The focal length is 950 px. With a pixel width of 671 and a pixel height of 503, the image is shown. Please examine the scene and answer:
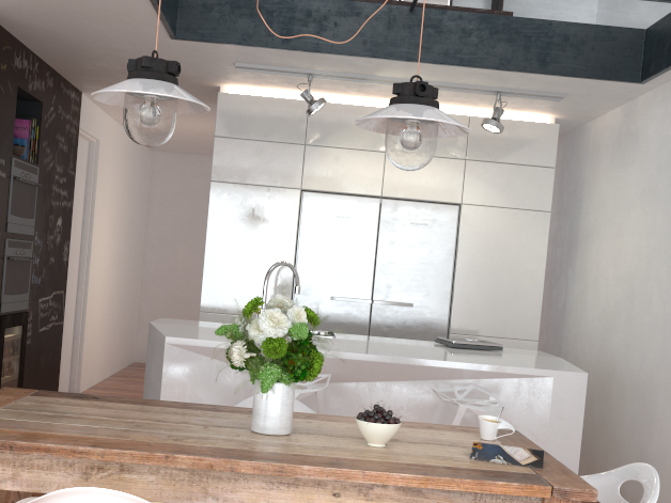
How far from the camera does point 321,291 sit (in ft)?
21.8

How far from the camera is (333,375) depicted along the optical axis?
15.7ft

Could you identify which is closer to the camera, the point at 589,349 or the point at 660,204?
the point at 660,204

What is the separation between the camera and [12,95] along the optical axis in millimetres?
5779

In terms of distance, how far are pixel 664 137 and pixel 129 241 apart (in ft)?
20.7

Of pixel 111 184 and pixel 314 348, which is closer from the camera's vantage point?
pixel 314 348

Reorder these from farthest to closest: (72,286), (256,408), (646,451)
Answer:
1. (72,286)
2. (646,451)
3. (256,408)

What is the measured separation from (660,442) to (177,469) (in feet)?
10.7

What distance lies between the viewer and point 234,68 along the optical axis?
20.1ft

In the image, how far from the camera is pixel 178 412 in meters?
3.22

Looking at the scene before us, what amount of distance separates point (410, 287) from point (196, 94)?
219 cm

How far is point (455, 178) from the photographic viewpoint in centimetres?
669

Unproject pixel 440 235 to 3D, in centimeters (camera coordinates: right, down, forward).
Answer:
(74, -11, 669)

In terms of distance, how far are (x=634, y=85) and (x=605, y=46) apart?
0.32 m

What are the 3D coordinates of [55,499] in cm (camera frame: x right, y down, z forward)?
(-67, 59, 221)

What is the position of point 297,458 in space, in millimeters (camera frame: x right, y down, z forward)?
(-106, 579, 2617)

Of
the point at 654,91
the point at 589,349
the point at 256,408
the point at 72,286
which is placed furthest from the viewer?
the point at 72,286

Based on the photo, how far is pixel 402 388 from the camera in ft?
15.7

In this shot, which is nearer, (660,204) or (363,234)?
(660,204)

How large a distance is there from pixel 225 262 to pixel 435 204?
1.52m

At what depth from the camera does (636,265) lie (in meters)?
5.65

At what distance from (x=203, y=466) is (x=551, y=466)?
3.51 feet

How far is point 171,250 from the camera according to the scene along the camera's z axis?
11.2m
